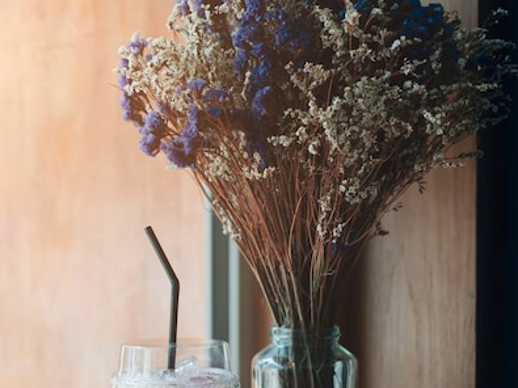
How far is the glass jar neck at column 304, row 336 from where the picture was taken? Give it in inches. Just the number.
55.2
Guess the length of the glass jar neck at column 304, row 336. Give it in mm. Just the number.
60
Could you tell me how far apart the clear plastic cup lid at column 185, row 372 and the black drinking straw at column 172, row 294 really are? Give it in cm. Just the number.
7.2
